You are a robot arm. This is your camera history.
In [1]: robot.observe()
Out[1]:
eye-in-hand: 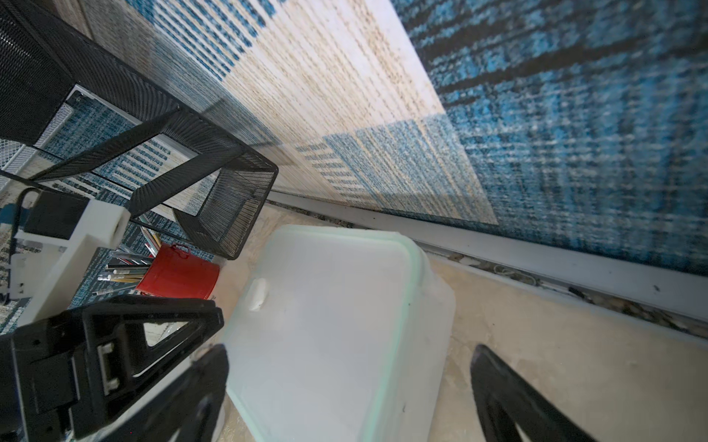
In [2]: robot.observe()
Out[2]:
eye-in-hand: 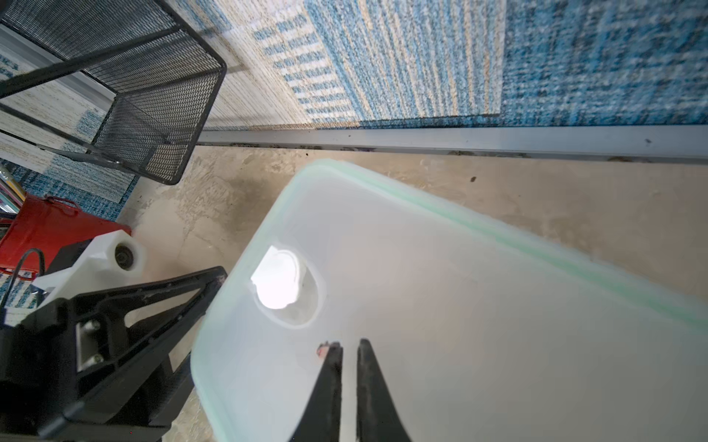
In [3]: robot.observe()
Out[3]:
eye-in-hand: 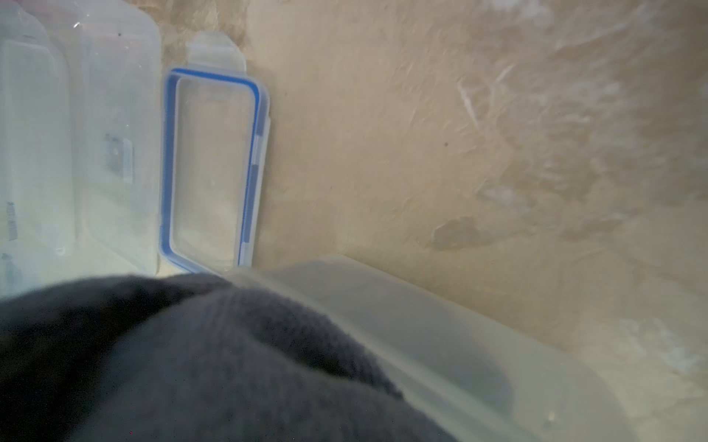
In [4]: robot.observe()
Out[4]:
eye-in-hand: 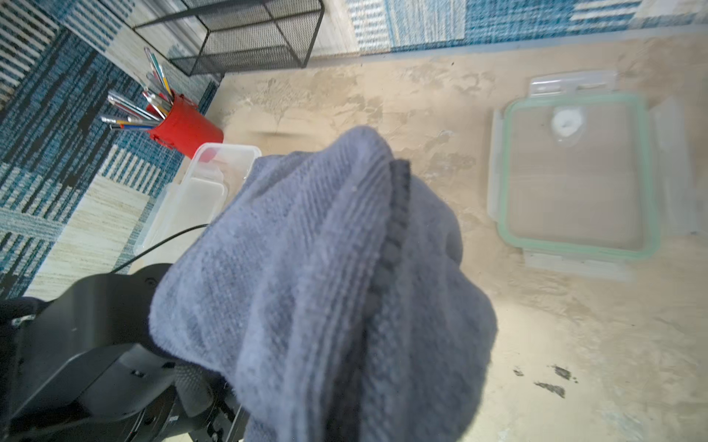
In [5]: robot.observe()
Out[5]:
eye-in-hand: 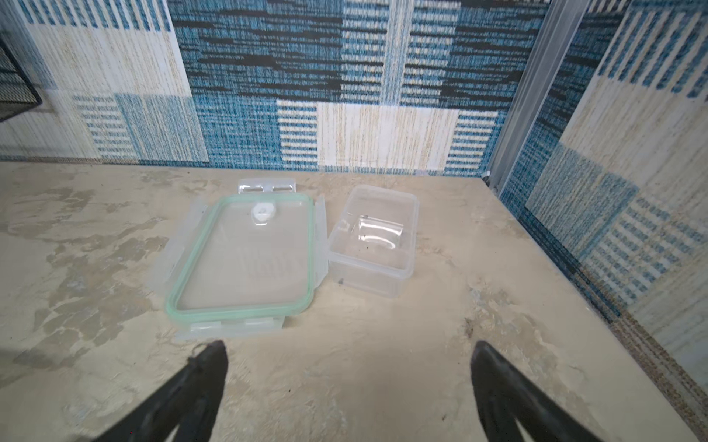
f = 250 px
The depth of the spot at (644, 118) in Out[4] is 0.290 m.
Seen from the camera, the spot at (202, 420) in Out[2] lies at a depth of 0.215 m.
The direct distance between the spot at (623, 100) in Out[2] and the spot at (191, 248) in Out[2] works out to 0.419 m.
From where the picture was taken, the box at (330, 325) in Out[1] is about 0.157 m away.
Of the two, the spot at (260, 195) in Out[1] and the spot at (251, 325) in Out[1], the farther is the spot at (260, 195) in Out[1].
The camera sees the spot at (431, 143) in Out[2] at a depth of 0.230 m.
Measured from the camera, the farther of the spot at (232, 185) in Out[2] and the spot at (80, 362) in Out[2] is the spot at (232, 185) in Out[2].
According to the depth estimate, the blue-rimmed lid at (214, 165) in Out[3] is 0.185 m from the camera.
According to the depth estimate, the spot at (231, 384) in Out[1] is 0.194 m from the camera.
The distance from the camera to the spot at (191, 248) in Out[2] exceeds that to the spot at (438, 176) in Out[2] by 0.121 m.
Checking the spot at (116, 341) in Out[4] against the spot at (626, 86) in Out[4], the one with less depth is the spot at (116, 341) in Out[4].
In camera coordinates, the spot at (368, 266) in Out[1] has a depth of 0.159 m.
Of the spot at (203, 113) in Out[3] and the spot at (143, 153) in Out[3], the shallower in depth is the spot at (203, 113) in Out[3].
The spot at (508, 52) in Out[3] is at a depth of 0.104 m.
